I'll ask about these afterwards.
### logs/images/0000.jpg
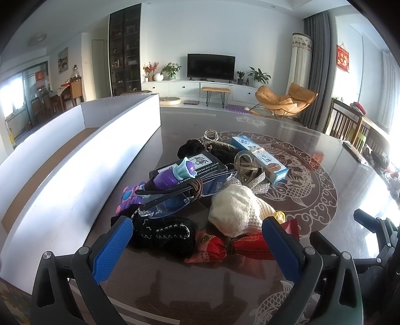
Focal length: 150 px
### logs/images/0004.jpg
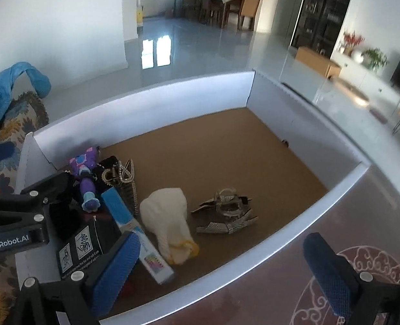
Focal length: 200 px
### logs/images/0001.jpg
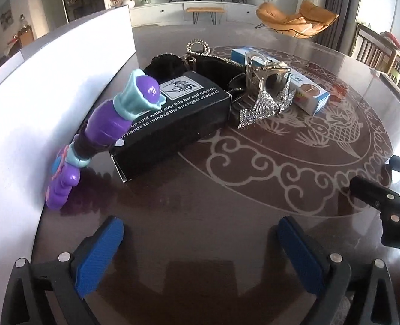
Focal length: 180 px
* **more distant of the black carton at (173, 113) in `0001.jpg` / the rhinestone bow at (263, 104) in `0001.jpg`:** The rhinestone bow.
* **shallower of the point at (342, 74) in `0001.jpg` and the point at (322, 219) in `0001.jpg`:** The point at (322, 219) in `0001.jpg`.
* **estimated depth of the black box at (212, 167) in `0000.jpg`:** 26 centimetres.
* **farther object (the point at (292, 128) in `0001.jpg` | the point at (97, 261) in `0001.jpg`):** The point at (292, 128) in `0001.jpg`.
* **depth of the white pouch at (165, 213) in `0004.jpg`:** 24 centimetres.
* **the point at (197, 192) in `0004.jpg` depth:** 29 centimetres.
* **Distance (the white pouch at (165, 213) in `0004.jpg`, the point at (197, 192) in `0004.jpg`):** 7 centimetres.
